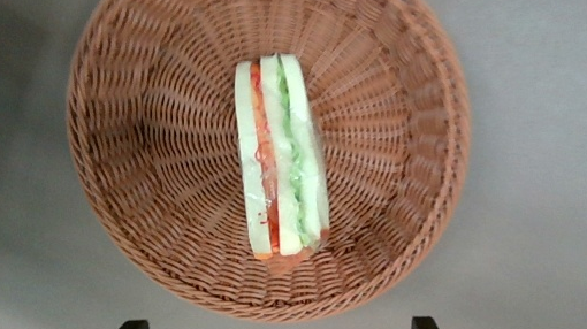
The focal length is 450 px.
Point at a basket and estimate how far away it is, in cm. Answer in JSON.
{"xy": [142, 216], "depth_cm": 36.4}
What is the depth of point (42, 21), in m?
0.36
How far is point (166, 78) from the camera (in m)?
0.35
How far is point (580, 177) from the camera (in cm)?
37.7
